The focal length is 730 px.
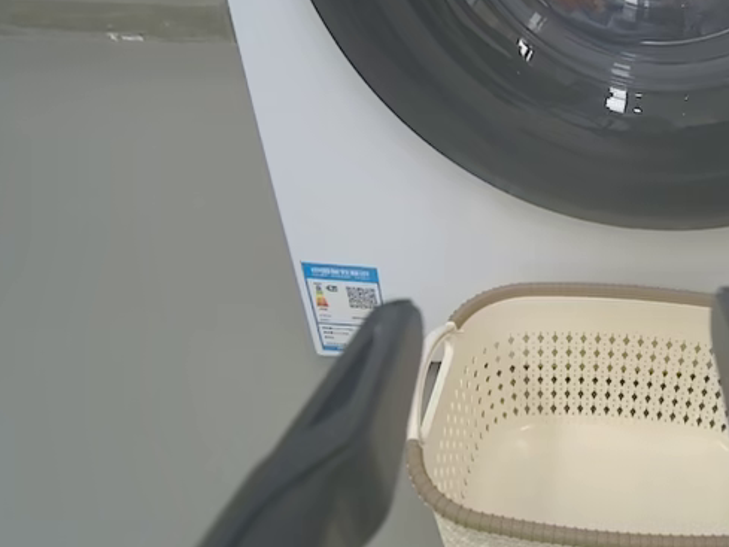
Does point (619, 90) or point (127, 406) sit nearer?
point (619, 90)

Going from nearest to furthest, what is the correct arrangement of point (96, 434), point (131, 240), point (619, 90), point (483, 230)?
point (619, 90) < point (483, 230) < point (96, 434) < point (131, 240)

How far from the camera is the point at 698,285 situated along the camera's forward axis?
0.55 m

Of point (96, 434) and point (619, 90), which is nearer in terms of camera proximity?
point (619, 90)

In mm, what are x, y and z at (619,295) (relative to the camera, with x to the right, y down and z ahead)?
(198, 22, 563)

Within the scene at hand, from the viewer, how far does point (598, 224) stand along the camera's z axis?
54.1cm

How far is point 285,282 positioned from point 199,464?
0.22 meters

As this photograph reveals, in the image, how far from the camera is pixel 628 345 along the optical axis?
1.907 feet

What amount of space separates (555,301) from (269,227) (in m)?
0.43

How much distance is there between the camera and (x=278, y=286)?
32.45 inches

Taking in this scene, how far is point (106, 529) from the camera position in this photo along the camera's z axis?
638 mm

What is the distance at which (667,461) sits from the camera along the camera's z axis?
58.8 cm

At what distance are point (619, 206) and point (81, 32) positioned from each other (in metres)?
1.27

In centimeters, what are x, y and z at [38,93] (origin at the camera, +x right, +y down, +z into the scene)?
(-49.2, -28.5, 129.5)

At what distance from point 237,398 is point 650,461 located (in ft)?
1.19

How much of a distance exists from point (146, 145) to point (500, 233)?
692 millimetres

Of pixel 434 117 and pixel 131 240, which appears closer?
pixel 434 117

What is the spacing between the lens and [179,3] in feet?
4.26

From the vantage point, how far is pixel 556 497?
58.5 cm

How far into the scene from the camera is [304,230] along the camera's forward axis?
0.62m

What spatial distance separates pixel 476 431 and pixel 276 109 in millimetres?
295

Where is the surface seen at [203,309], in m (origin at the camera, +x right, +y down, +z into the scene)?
(-0.152, 0.034, 0.821)

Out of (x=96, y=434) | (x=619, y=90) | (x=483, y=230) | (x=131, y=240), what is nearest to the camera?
(x=619, y=90)
